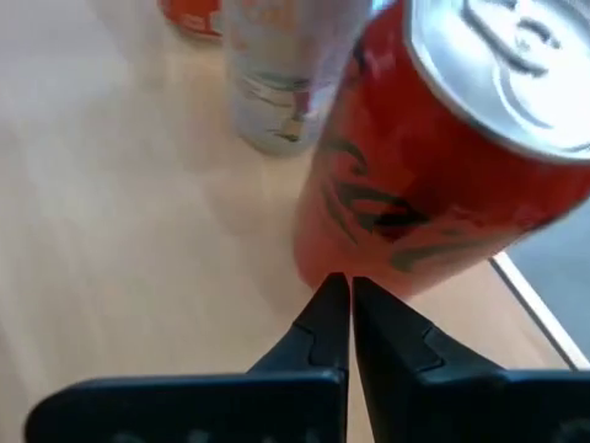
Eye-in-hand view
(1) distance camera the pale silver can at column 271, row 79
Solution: 6.1 in.
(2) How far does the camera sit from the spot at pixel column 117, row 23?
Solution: 9.0 in.
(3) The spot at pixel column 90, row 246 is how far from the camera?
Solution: 7.0 in.
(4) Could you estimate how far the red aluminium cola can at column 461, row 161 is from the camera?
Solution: 2.8 in.
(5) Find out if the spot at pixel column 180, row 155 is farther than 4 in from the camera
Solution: Yep.
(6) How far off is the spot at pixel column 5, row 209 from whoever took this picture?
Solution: 7.1 in.
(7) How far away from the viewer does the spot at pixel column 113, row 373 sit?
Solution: 6.3 in.
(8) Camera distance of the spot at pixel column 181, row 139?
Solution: 8.1 in.
